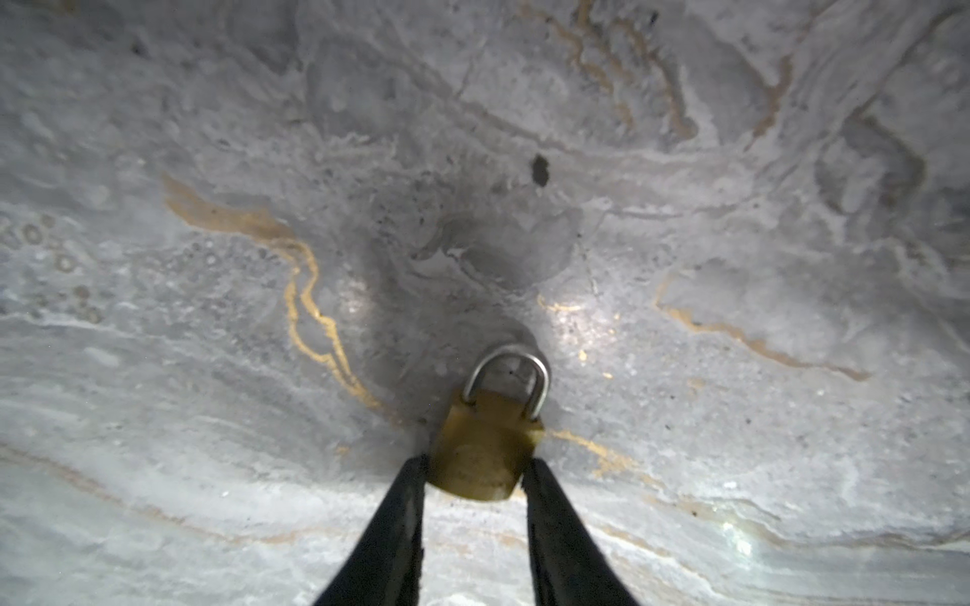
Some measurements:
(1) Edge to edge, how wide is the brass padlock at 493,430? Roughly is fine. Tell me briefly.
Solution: The width across the brass padlock at 493,430 works out to 24 mm.
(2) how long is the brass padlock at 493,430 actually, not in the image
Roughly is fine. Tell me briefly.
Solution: The length of the brass padlock at 493,430 is about 40 mm.
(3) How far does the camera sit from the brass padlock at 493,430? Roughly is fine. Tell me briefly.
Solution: The range from the camera to the brass padlock at 493,430 is 82 mm.
